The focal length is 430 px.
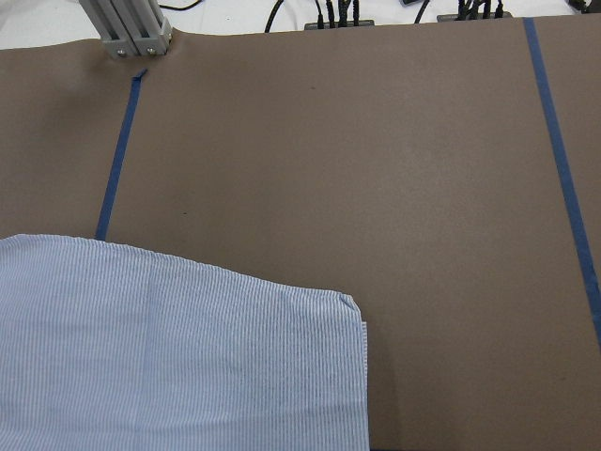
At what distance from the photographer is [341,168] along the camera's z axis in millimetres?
385

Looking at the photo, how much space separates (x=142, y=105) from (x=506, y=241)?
36.2 cm

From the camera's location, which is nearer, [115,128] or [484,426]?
[484,426]

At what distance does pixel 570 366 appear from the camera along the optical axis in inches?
11.85

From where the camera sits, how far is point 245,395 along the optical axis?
311 millimetres

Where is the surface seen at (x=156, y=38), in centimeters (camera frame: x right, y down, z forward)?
(-14.8, -18.9, 44.2)

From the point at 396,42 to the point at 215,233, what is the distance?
0.267m

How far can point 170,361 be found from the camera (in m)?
0.326

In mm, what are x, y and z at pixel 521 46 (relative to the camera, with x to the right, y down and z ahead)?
(216, -174, 424)

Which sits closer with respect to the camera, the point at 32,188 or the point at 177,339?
the point at 177,339

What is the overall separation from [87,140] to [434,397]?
1.262 feet

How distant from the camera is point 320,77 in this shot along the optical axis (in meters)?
0.433

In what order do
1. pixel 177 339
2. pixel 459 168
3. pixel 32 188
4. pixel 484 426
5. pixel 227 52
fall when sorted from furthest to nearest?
pixel 227 52, pixel 32 188, pixel 459 168, pixel 177 339, pixel 484 426

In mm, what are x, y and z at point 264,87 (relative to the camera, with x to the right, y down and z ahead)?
(-37, -136, 434)

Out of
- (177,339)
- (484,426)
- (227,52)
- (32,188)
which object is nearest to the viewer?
(484,426)

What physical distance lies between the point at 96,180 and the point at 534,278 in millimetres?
385

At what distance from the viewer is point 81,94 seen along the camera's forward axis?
454 mm

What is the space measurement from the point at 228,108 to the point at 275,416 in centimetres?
28.2

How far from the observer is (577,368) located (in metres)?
0.300

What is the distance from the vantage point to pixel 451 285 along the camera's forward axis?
332mm

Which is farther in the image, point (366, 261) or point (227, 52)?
point (227, 52)

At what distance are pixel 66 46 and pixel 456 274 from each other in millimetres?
477

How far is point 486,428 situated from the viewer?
11.38 inches
